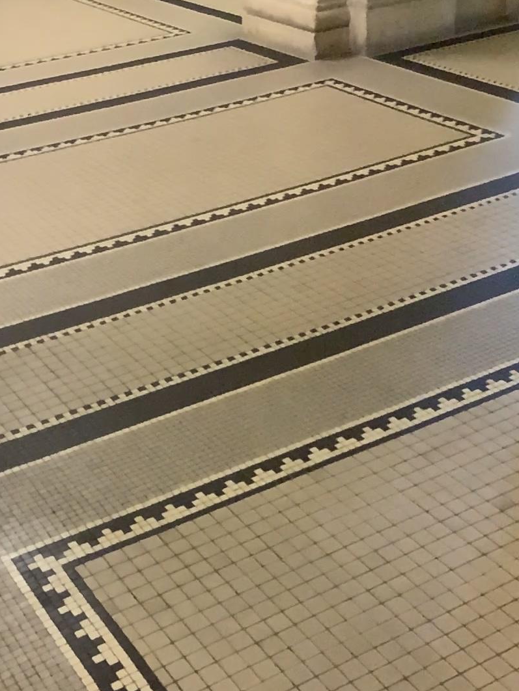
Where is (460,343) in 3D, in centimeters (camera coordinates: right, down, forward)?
(56, 0, 295)

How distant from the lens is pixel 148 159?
4421mm

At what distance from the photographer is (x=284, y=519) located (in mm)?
2255

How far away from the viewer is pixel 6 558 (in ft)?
7.07

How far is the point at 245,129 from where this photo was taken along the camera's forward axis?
4.70m

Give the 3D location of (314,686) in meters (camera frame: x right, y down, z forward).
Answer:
(0.10, 0.61, 1.83)

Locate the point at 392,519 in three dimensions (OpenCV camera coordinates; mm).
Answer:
(286, 376, 2246)

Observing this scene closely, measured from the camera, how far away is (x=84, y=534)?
87.5 inches

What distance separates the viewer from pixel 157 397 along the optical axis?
2728 millimetres

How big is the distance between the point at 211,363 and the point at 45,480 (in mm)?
657

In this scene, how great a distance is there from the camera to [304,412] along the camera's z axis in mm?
2646

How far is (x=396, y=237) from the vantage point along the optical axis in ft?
11.9

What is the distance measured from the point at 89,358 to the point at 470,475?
44.5 inches

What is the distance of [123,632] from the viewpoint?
6.42ft
